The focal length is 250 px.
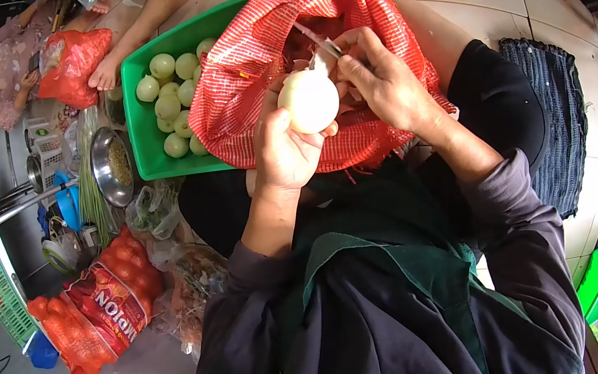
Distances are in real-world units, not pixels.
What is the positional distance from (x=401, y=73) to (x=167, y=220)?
23.75 inches

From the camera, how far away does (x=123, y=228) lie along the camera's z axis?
0.75m

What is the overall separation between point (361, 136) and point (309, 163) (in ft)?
0.29

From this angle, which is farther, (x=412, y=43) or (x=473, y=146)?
(x=412, y=43)

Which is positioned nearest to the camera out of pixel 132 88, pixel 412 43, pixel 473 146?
pixel 473 146

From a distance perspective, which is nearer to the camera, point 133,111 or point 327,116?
point 327,116

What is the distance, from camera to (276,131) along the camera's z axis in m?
0.23

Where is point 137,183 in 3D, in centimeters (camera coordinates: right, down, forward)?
(-47.0, -1.6, 62.8)

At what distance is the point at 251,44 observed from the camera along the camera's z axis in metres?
0.28

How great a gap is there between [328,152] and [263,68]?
0.481 feet

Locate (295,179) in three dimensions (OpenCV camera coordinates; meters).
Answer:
(-0.004, -0.009, 0.284)

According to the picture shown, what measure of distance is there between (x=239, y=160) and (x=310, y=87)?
159mm

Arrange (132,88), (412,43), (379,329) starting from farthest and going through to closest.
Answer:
(132,88) → (412,43) → (379,329)

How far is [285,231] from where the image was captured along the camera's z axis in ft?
1.06

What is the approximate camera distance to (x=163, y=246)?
0.71 metres

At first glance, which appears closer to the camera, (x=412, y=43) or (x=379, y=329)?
(x=379, y=329)

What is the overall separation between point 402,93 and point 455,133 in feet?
0.23

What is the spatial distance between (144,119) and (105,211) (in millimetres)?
475

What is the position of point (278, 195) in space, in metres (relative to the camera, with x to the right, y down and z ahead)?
(-0.023, 0.009, 0.286)

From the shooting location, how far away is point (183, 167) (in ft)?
1.84

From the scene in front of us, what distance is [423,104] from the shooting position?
0.708 ft

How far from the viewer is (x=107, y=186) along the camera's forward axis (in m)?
0.69

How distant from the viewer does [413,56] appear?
0.873ft
